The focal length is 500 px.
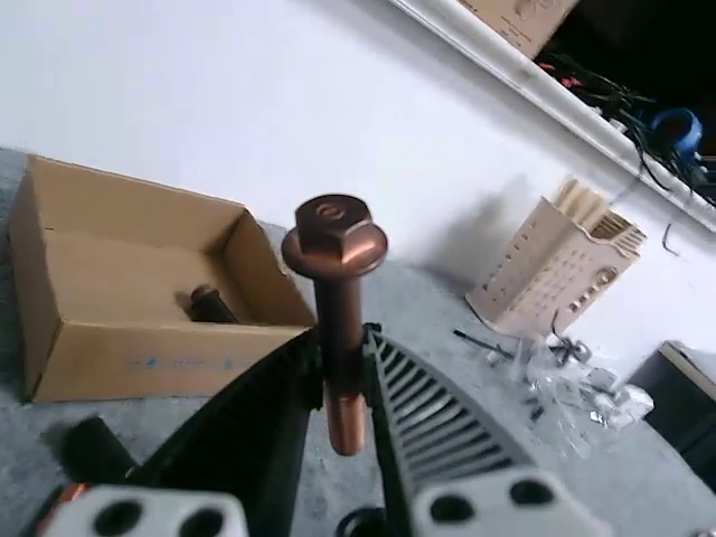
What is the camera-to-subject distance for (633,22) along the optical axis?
80.8 cm

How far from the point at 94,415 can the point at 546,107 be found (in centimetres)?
54.1

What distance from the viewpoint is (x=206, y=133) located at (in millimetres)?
441

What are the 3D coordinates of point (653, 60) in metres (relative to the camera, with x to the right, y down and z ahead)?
(0.501, -0.354, 0.859)

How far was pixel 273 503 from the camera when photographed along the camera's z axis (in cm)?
8.2

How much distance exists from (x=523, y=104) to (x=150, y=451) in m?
0.515

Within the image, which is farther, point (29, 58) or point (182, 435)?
point (29, 58)

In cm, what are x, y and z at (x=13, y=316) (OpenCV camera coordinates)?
(-17.5, 2.4, 25.7)

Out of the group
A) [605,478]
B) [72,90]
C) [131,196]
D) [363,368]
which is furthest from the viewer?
[605,478]

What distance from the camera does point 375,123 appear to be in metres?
0.506

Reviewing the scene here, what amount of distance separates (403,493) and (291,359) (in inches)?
1.86

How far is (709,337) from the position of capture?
3.806 feet

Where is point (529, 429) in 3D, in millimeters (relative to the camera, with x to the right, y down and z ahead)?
(154, 144, 457)

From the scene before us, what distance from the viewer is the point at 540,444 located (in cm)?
44.4

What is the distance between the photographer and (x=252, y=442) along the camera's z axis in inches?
3.60

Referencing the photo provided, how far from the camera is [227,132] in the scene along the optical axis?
1.470 ft

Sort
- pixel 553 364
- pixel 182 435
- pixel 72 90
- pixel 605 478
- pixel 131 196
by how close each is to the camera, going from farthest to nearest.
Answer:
1. pixel 553 364
2. pixel 605 478
3. pixel 72 90
4. pixel 131 196
5. pixel 182 435

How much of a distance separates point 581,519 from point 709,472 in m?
1.170

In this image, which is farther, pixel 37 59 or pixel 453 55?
pixel 453 55

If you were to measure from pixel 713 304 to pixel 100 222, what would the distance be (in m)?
1.174

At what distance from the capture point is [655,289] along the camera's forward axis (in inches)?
36.06

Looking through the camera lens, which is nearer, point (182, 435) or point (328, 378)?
point (182, 435)

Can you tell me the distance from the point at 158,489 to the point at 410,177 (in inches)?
20.24
